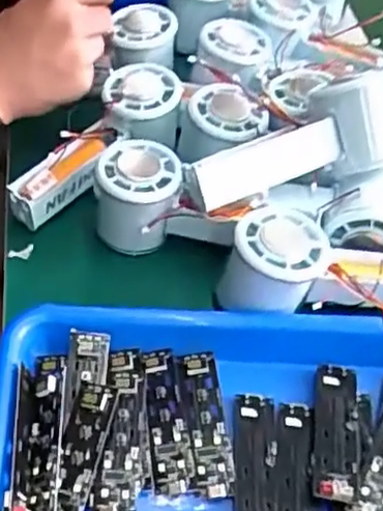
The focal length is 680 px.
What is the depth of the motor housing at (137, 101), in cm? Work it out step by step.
Edge pixels: (145, 63), (145, 139)
Actual size ≈ 5.8 cm
Apparent size = 139 − 63 = 76 px
Distance from the camera = focal length × actual size / apparent size = 680 × 5.8 / 76 = 51.9 cm
